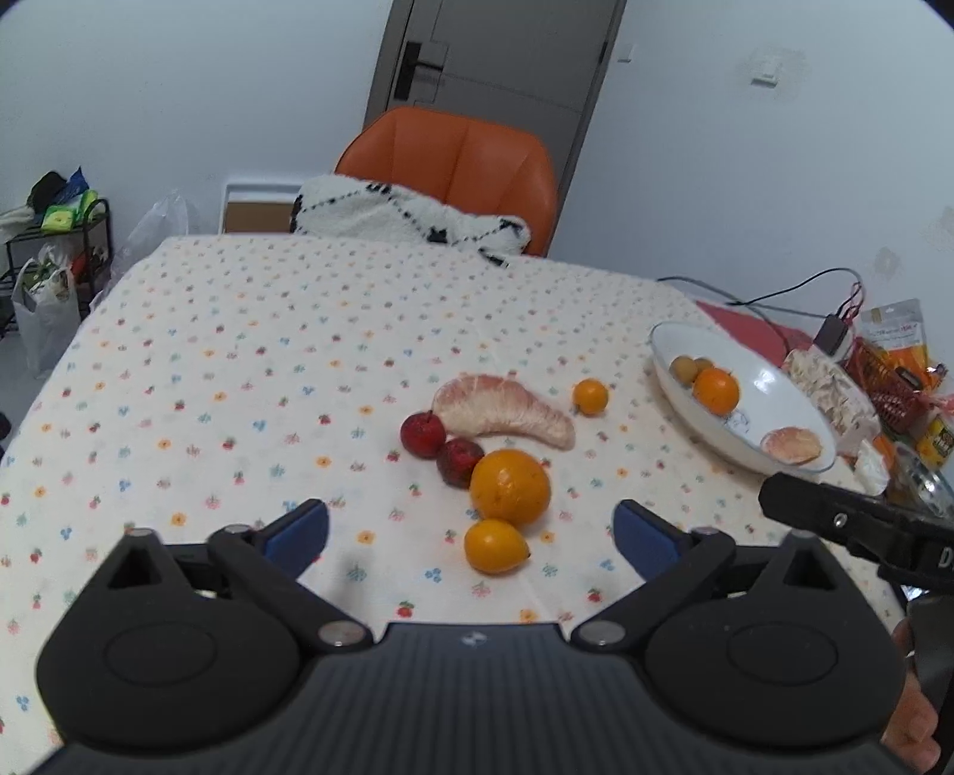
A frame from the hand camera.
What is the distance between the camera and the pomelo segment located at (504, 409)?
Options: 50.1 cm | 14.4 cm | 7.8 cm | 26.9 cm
26.9 cm
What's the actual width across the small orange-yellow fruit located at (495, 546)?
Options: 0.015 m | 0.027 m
0.027 m
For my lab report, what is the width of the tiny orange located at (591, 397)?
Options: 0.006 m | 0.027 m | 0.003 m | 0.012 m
0.027 m
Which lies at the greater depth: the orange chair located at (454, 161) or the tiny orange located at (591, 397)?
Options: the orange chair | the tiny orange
the orange chair
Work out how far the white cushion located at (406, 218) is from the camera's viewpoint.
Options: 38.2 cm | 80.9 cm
80.9 cm
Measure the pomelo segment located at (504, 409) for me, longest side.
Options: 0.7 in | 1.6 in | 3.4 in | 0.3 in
3.4 in
